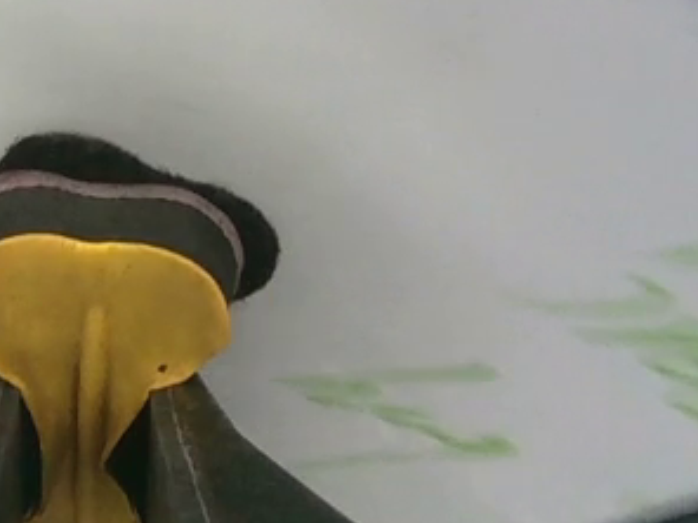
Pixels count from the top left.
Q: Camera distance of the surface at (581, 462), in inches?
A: 6.9in.
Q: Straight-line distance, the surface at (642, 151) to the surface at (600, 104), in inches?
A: 0.4in.
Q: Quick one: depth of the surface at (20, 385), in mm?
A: 119mm.
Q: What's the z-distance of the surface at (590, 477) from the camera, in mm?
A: 178mm.
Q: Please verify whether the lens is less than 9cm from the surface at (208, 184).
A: No.
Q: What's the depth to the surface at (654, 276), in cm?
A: 14.4cm.
